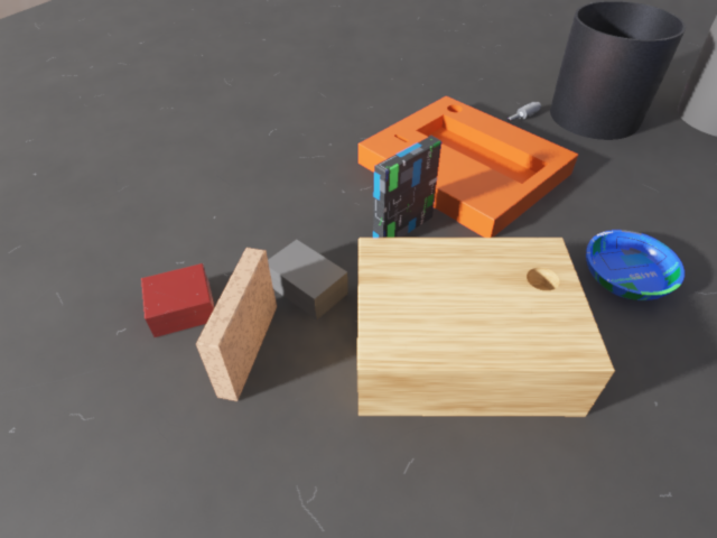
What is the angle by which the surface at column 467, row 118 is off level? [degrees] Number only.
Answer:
1
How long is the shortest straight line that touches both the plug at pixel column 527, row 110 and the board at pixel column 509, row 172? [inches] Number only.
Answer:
1.1
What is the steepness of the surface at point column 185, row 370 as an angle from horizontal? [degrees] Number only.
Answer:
0
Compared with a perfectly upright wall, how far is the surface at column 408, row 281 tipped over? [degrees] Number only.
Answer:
90
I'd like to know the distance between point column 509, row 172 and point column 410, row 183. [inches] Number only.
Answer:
4.6
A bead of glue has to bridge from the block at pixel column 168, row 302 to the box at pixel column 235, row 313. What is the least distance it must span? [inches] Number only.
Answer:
0.8
